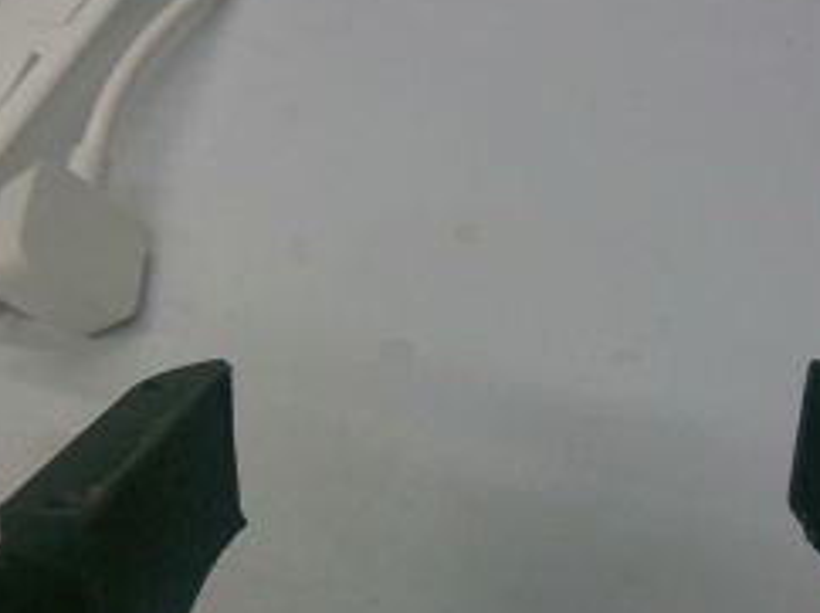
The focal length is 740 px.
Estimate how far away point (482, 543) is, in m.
0.162
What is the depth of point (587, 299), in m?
0.196
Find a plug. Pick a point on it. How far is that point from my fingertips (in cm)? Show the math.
Where the fingertips would meet: pixel (503, 411), depth: about 11.2 cm
Plug: pixel (66, 245), depth: about 18.1 cm
Forward = object depth - fingertip depth = 18.1 - 11.2 = 6.9 cm
Right of the fingertips: about -10.2 cm
Down from the fingertips: about -3.6 cm
Straight-line distance = sqrt(forward^2 + right^2 + down^2) = sqrt(6.9^2 + (-10.2)^2 + (-3.6)^2) = 12.8 cm
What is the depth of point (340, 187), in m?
0.222
